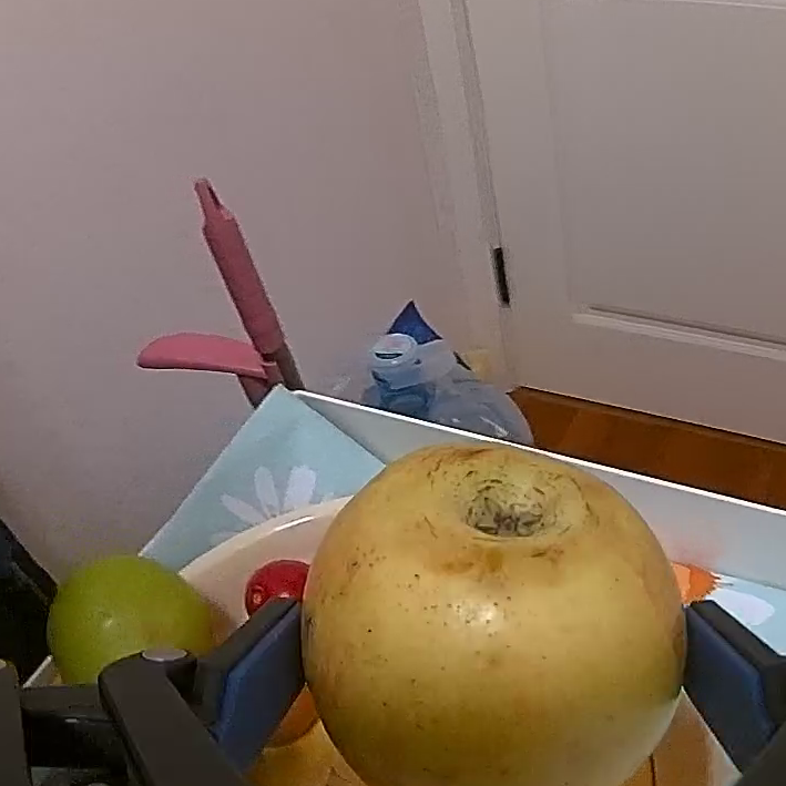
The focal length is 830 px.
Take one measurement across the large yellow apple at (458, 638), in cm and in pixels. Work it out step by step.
True size ≈ 5.9 cm
Opposite edges: (302, 638), (685, 638)
Size in pixels = 685 − 302 = 383 px
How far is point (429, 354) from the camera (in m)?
0.939
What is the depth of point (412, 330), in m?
1.289
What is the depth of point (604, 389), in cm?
147.9
